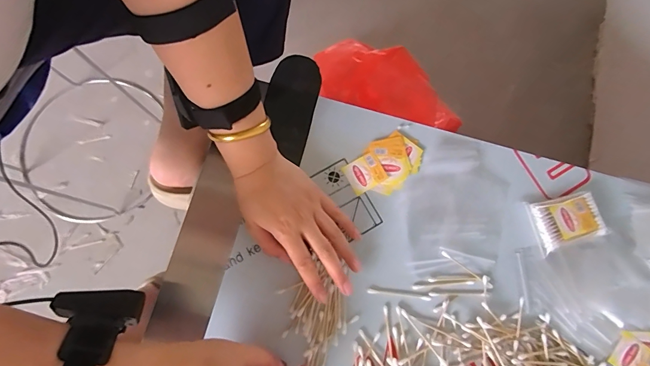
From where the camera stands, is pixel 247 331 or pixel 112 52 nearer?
pixel 247 331

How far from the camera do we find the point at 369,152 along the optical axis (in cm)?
44.5

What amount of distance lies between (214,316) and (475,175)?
1.121ft

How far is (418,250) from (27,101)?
527mm

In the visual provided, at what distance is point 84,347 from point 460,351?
1.187 feet

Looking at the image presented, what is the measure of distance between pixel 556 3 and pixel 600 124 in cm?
42.8

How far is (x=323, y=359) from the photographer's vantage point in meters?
0.40

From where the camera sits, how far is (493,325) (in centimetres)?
41.1

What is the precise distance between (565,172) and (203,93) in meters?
0.44

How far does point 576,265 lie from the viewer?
0.43 m

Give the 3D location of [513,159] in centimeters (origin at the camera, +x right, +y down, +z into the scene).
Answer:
(23.5, -2.9, 46.1)

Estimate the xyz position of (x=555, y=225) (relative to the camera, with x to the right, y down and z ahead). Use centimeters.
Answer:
(27.1, 5.0, 43.5)

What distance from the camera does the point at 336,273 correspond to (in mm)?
389

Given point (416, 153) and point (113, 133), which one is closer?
point (416, 153)

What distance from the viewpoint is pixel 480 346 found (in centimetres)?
40.9

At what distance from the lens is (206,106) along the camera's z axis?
338 millimetres

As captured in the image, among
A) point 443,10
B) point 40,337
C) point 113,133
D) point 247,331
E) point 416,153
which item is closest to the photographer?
point 40,337

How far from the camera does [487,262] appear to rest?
17.10 inches

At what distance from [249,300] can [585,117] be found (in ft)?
3.34

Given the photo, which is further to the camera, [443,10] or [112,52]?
[443,10]

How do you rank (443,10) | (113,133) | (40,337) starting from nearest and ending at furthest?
(40,337)
(113,133)
(443,10)

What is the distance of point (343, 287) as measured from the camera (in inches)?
15.44

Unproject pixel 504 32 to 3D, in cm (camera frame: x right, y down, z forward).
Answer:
(55.6, -46.5, 114.3)
